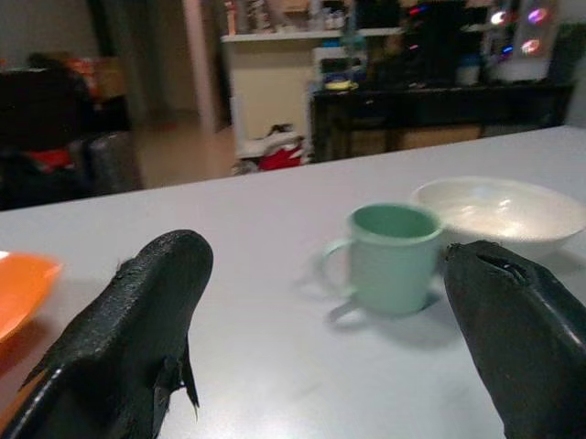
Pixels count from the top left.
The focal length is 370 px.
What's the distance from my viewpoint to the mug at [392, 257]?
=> It's roughly 31.6cm from the lens.
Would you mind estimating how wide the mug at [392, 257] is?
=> Around 9.3cm across.
